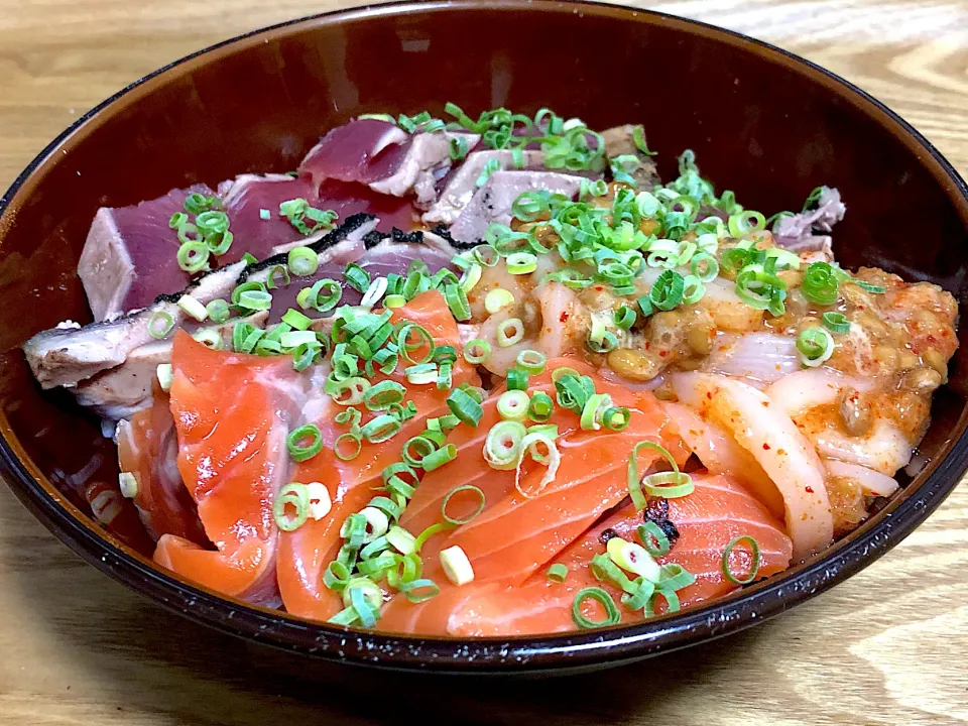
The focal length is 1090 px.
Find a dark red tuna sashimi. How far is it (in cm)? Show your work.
Position in the image: (368, 261)
Endpoints: (273, 297), (453, 251)
Span in pixels = √((453 - 273)² + (297 - 251)²) = 186 px
Actual span ≈ 4.1 cm
Depth = focal length · actual span / span in pixels = 1090 · 4.1 / 186 = 24.0 cm
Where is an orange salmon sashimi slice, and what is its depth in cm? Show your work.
Position in the image: (556, 601)
Endpoints: (383, 628), (776, 519)
Span in pixels = √((776 - 383)² + (628 - 519)²) = 408 px
Actual span ≈ 7.1 cm
Depth = focal length · actual span / span in pixels = 1090 · 7.1 / 408 = 19.0 cm
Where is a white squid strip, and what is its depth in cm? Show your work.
Position in the image: (768, 450)
Endpoints: (706, 373), (833, 532)
Span in pixels = √((833 - 706)² + (532 - 373)²) = 203 px
Actual span ≈ 3.7 cm
Depth = focal length · actual span / span in pixels = 1090 · 3.7 / 203 = 19.9 cm
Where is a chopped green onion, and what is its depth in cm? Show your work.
Position in the image: (655, 479)
Endpoints: (628, 465), (690, 492)
Span in pixels = √((690 - 628)² + (492 - 465)²) = 68 px
Actual span ≈ 1.2 cm
Depth = focal length · actual span / span in pixels = 1090 · 1.2 / 68 = 19.2 cm
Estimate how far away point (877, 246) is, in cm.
24.7
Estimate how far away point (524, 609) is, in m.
0.18
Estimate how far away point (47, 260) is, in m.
0.23
